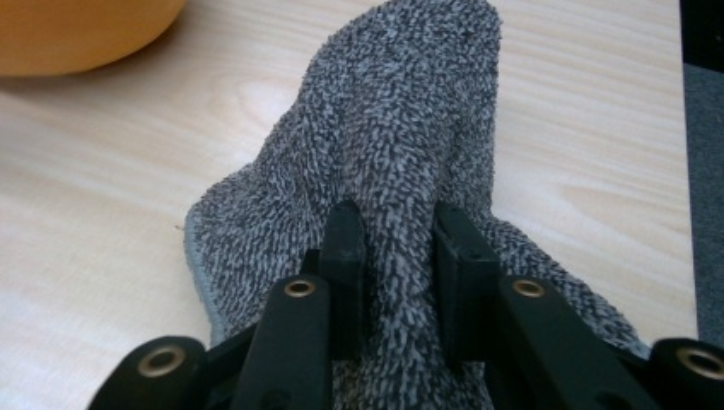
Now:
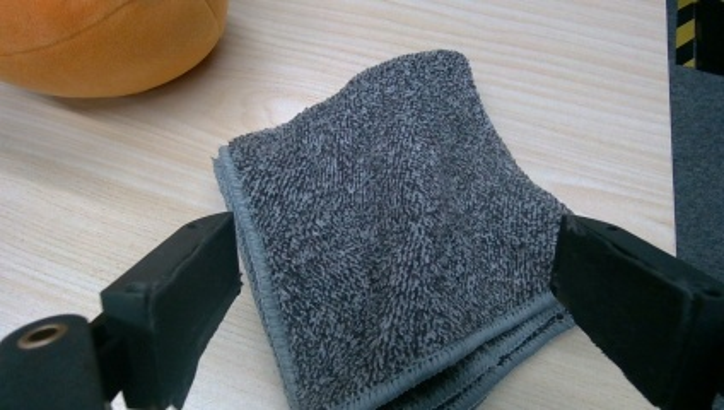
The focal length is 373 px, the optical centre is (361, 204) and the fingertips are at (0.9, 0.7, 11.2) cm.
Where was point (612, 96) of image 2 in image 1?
[623, 88]
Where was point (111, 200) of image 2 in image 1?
[49, 200]
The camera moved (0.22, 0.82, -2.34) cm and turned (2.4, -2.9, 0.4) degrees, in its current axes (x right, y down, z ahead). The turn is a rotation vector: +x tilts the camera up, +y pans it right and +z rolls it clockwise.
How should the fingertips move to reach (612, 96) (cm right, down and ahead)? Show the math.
Match in image 1: (623, 88)
Lens distortion: small
Without the rotation = (623, 88) rotated by (-2.4, 2.9, -0.4) degrees = (648, 99)
Disparity in x = 648 - 612 = 36 px
Pixels from centre = 648 - 361 = 287 px
Depth = (focal length × move right - pixels from centre × move ahead) / disparity = (373 × 0.22 - 287 × (-2.34)) / 36 = (82.06 - (-671.58)) / 36 = 753.64 / 36 = 20.9 cm
Right of the camera = (x - centre x) × depth / focal length = (612 - 361) × 20.9 / 373 = 14.1 cm
Down from the camera = (y - centre y) × depth / focal length = (96 - 204) × 20.9 / 373 = -6.1 cm
From the fingertips = (right, down, depth) - fingertips = (14.1, -6.1, 20.9) - (0.9, 0.7, 11.2) = (13.2, -6.8, 9.7) cm
Between the fingers? no
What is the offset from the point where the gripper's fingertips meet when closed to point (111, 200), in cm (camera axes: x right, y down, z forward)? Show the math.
Match in image 1: (49, 200)
Lens distortion: small
Without the rotation = (49, 200) rotated by (-2.4, 2.9, -0.4) degrees = (80, 218)
Disparity in x = 80 - 111 = -31 px
Pixels from centre = 80 - 361 = -281 px
Depth = (focal length × move right - pixels from centre × move ahead) / disparity = (373 × 0.22 - (-281) × (-2.34)) / (-31) = (82.06 - 657.54) / (-31) = -575.48 / (-31) = 18.6 cm
Right of the camera = (x - centre x) × depth / focal length = (111 - 361) × 18.6 / 373 = -12.5 cm
Down from the camera = (y - centre y) × depth / focal length = (200 - 204) × 18.6 / 373 = -0.2 cm
From the fingertips = (right, down, depth) - fingertips = (-12.5, -0.2, 18.6) - (0.9, 0.7, 11.2) = (-13.4, -0.9, 7.4) cm
Between the fingers? no
